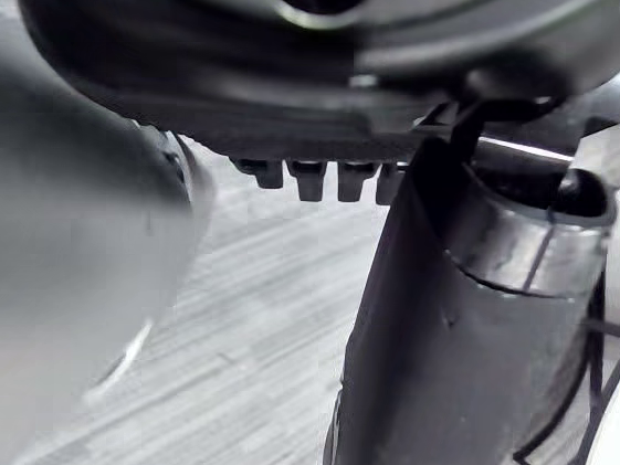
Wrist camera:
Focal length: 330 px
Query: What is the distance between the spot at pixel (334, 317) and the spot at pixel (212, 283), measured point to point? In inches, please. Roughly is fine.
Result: ~11 inches
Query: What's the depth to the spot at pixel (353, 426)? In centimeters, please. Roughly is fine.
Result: ~7 centimeters
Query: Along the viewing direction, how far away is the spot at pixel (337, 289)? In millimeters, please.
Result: ~756 millimeters
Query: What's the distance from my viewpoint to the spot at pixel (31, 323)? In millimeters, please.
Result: ~114 millimeters
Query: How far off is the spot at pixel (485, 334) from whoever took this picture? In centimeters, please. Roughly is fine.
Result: ~5 centimeters
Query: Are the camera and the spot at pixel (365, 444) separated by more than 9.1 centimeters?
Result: no
